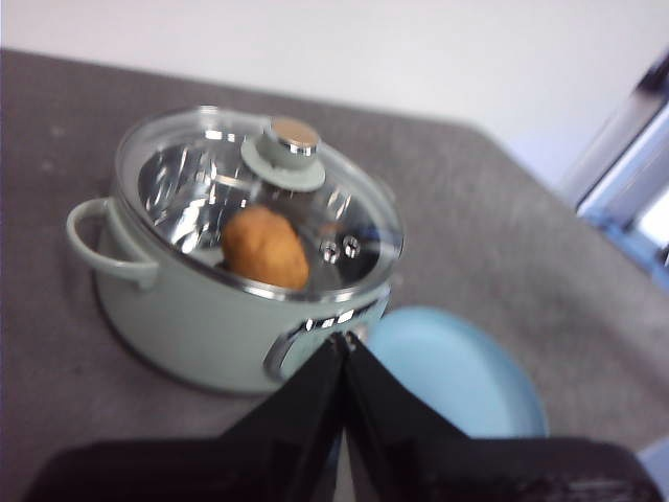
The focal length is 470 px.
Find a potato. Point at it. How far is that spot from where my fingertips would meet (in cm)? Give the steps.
Where the fingertips would meet: pixel (342, 347), depth ~ 13.3 cm
Potato: pixel (266, 248), depth ~ 39.1 cm
Ahead = object depth - fingertip depth = 39.1 - 13.3 = 25.8 cm
Right of the fingertips ~ -6.3 cm
Down from the fingertips ~ -3.0 cm
Straight-line distance = sqrt(ahead**2 + right**2 + down**2) = sqrt(25.8**2 + (-6.3)**2 + (-3.0)**2) = 26.7 cm
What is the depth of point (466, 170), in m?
0.973
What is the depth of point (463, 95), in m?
1.133
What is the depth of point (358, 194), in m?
0.471
